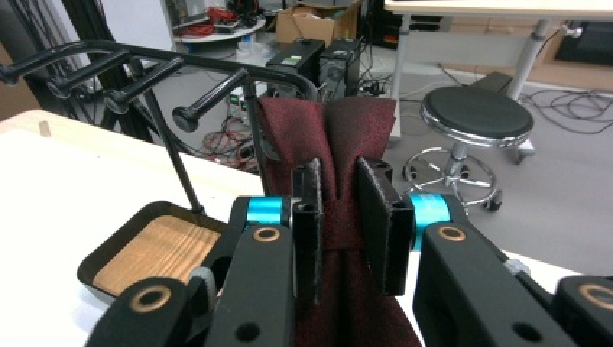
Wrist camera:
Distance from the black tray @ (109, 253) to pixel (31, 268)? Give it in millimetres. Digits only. 84
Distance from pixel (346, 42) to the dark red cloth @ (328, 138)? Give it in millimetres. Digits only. 1736
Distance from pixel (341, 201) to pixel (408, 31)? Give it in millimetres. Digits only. 1602
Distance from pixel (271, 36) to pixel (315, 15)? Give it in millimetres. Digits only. 603
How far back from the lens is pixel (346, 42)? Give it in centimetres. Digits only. 170.6
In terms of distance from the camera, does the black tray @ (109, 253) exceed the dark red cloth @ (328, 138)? Yes
